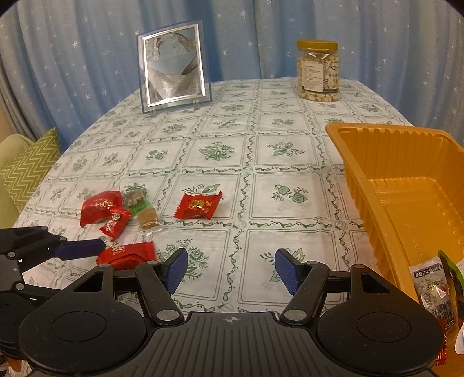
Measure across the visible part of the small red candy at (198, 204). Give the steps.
Physical size ≈ 2.4 cm
Opposite edges: (198, 194), (198, 216)
Apparent size = 216 − 194 = 22 px
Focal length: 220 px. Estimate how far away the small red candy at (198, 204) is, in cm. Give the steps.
Distance = focal length × physical size ÷ apparent size = 220 × 2.4 ÷ 22 = 24.0 cm
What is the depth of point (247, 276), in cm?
17.4
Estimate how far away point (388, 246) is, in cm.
10.3
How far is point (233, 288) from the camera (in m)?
0.167
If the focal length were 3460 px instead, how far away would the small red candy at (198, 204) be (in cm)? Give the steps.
Distance = focal length × physical size ÷ apparent size = 3460 × 2.4 ÷ 22 = 377.5 cm
